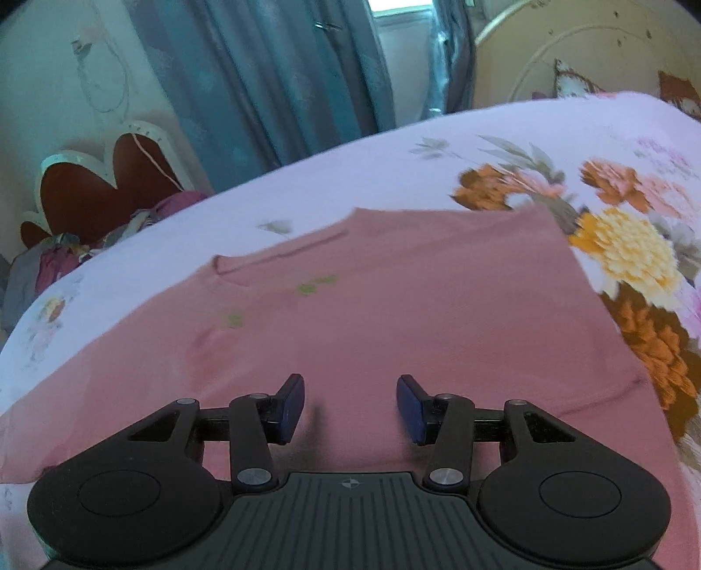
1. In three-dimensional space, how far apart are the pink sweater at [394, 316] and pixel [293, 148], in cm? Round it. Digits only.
119
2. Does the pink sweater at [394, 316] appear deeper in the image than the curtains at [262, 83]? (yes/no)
No.
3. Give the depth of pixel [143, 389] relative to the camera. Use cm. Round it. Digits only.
25
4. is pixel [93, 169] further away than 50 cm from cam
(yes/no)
Yes.
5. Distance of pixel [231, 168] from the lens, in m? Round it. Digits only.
1.21
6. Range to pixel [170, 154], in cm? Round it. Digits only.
117
